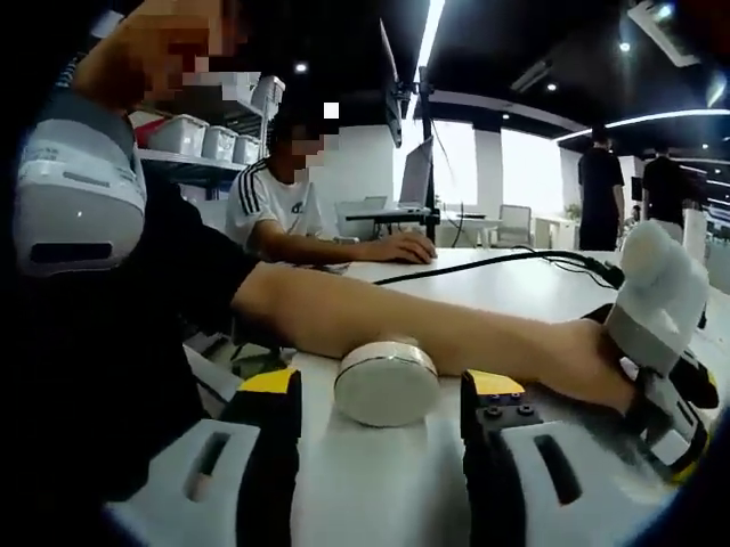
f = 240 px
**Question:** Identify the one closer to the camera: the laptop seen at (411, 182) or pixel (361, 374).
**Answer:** Pixel (361, 374)

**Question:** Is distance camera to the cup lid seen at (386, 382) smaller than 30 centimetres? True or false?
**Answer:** True

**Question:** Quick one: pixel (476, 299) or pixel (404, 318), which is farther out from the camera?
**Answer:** Pixel (476, 299)

